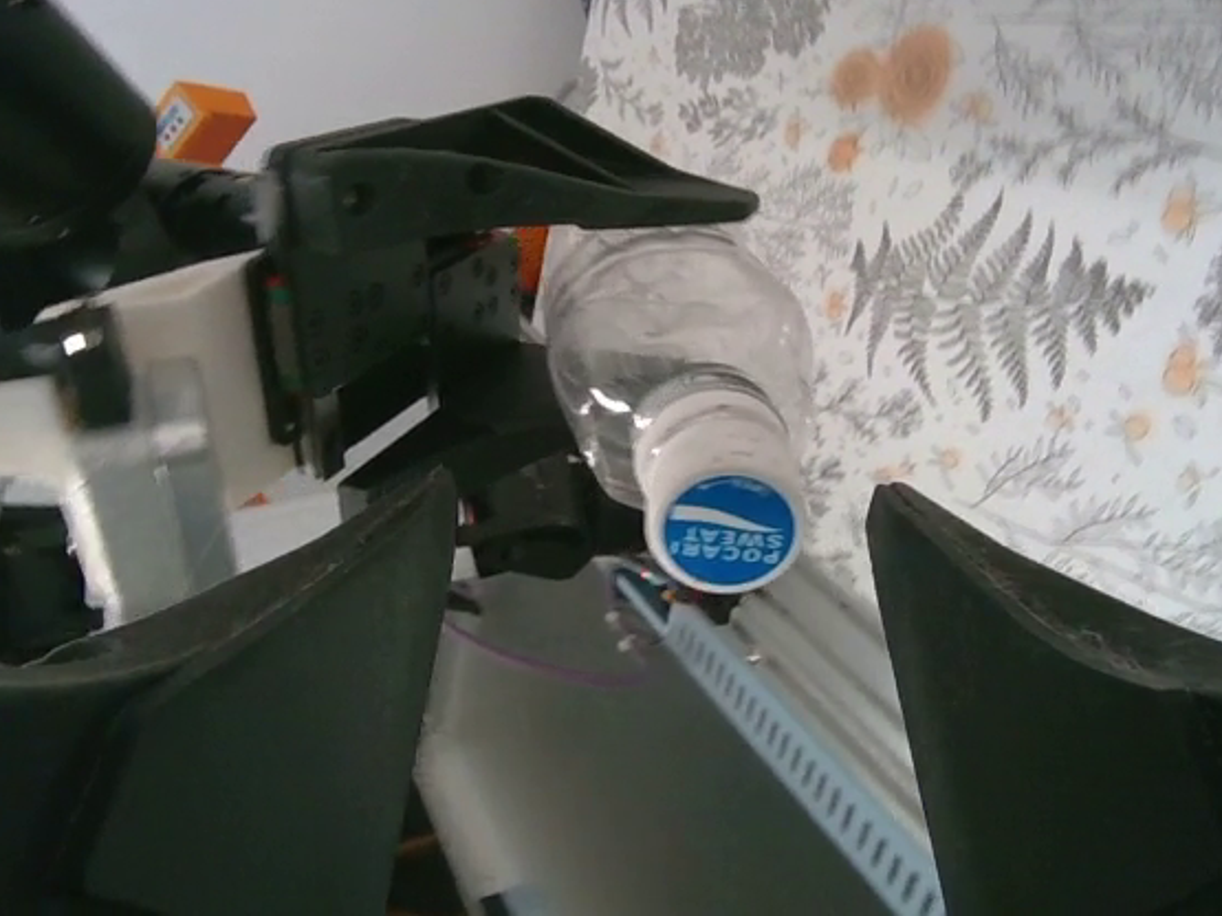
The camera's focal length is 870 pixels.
The true width of the white bottle cap is 2.9 centimeters.
The distance between the camera and the white bottle cap comes out to 15.3 centimeters.
